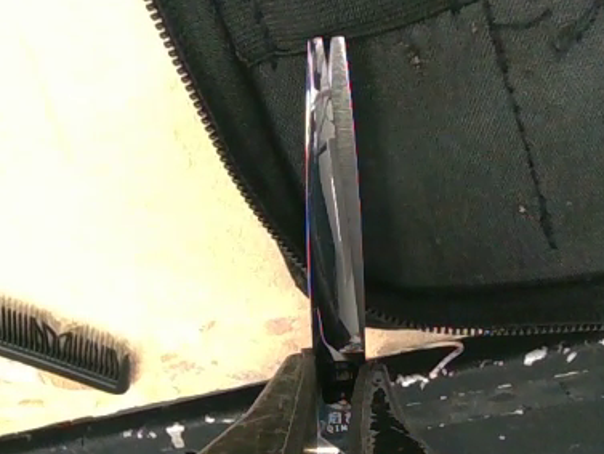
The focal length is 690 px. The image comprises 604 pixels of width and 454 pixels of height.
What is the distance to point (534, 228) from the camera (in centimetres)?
13.9

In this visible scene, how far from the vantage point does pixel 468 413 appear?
0.183 meters

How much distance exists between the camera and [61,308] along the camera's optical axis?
18.9 centimetres

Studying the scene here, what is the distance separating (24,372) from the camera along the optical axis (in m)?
0.209

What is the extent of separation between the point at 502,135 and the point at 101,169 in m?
0.087

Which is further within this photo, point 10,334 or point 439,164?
point 10,334

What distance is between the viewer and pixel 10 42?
143 mm

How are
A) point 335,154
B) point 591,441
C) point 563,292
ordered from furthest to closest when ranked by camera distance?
point 591,441
point 563,292
point 335,154

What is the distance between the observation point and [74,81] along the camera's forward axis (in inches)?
5.74

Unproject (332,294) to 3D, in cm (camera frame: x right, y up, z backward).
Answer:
(0.6, -1.3, -13.4)

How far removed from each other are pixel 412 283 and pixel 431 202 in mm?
23

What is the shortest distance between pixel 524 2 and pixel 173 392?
146mm

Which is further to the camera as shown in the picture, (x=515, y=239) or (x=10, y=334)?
(x=10, y=334)

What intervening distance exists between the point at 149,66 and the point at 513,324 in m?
0.096

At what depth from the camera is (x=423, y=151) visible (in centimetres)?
13.1

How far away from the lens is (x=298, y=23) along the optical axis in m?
0.119

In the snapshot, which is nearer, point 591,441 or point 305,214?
point 305,214

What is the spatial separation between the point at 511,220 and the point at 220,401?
0.106 meters

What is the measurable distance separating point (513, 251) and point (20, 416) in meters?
0.166

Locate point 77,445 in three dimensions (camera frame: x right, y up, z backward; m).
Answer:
(-0.071, -0.070, -0.224)

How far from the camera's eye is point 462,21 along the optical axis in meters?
0.115

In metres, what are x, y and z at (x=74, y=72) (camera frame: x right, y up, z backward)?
(-0.045, 0.031, -0.145)

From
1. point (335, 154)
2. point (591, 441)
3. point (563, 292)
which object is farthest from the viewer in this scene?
point (591, 441)
